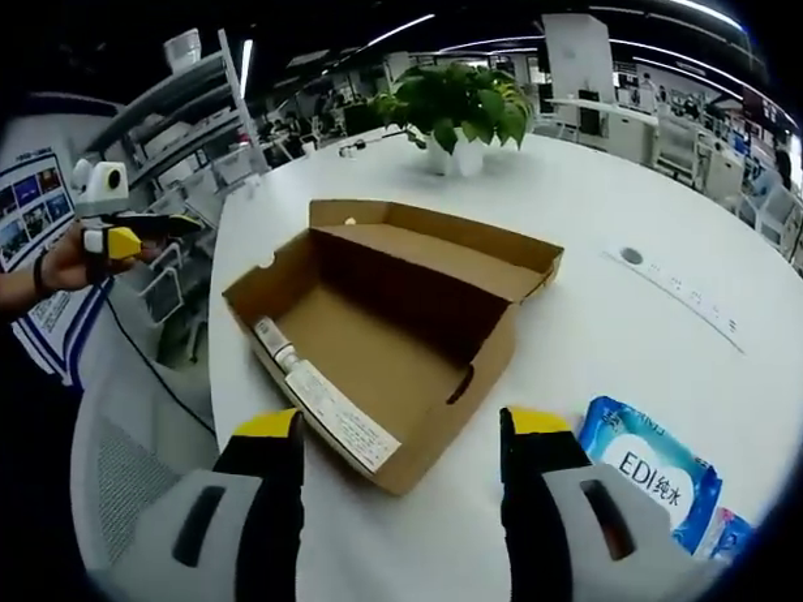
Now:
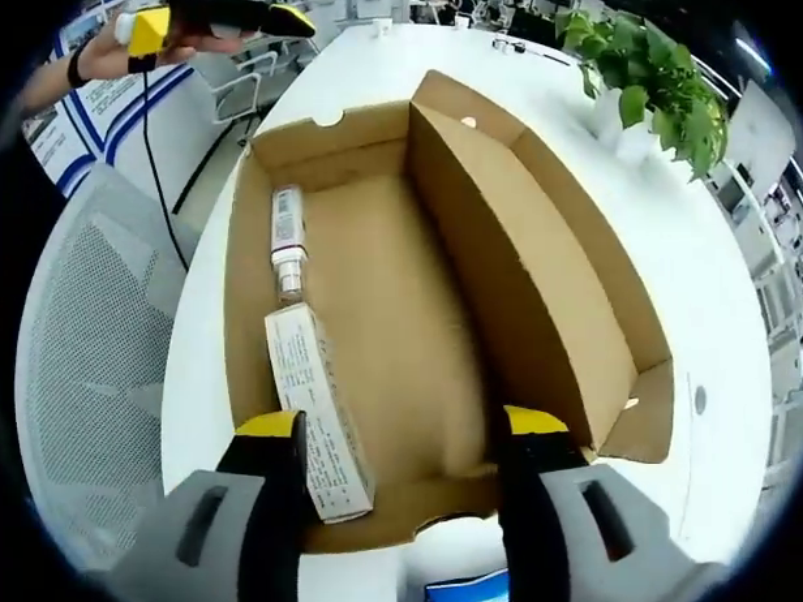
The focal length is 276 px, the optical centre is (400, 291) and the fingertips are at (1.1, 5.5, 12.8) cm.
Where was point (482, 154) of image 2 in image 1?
[369, 235]
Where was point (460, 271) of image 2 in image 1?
[398, 316]
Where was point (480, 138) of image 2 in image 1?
[363, 227]
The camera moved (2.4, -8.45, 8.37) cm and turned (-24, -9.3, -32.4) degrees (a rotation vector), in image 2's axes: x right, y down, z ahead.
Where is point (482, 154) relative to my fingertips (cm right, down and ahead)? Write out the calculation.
Match in image 1: (369, 235)
Lens distortion: too large to triangulate
Depth ≈ 20.3 cm
Right of the camera ≈ 6.9 cm
Down from the camera ≈ -11.5 cm
From the fingertips = (right, down, depth) - fingertips = (6.9, -11.5, 20.3) - (1.1, 5.5, 12.8) = (5.8, -17.0, 7.5) cm
If I closed now, would that point be between the fingertips? no
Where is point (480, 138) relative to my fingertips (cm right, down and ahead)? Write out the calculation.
Match in image 1: (363, 227)
Lens distortion: too large to triangulate
Depth ≈ 23.3 cm
Right of the camera ≈ 7.9 cm
Down from the camera ≈ -15.1 cm
From the fingertips = (right, down, depth) - fingertips = (7.9, -15.1, 23.3) - (1.1, 5.5, 12.8) = (6.8, -20.6, 10.5) cm
If I closed now, would that point be between the fingertips? no
